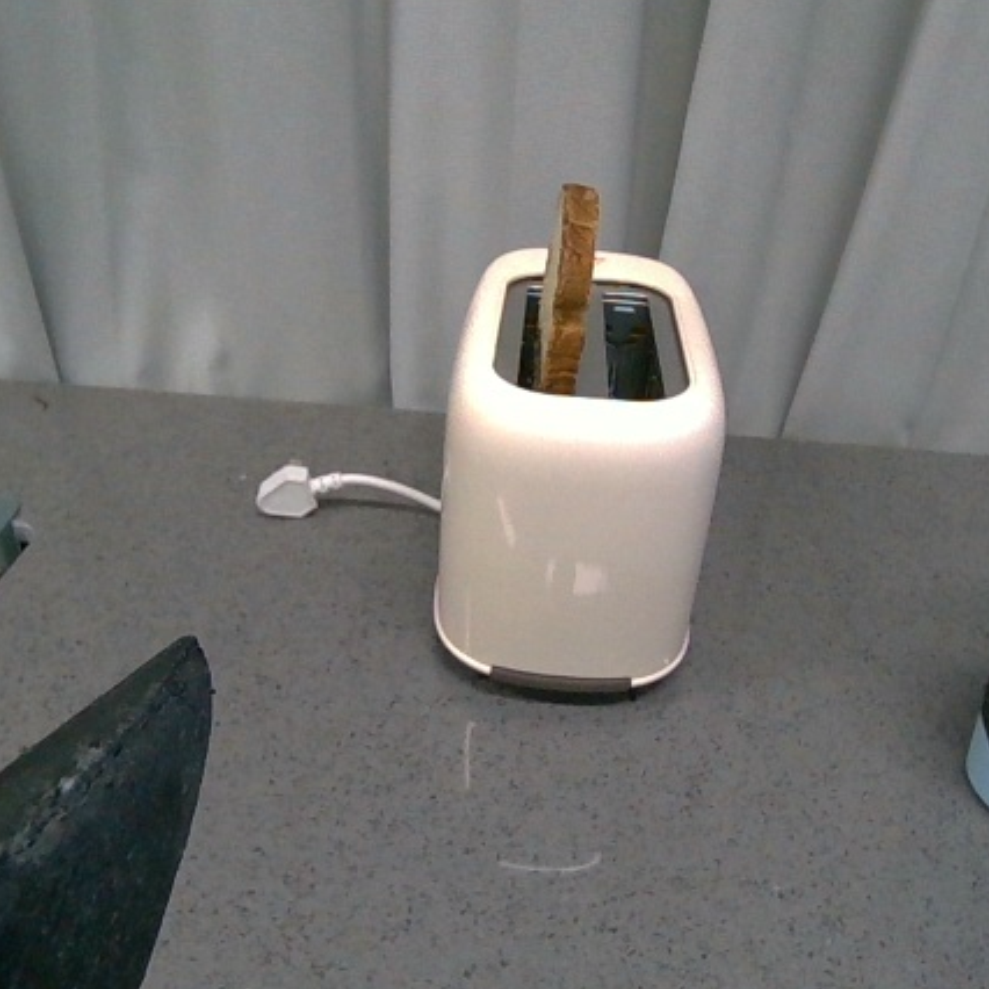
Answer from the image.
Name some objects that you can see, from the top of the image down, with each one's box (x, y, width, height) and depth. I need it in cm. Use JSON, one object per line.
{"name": "bread slice", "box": [536, 183, 63, 212], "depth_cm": 39.2}
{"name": "white toaster", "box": [434, 248, 290, 444], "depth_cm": 41.5}

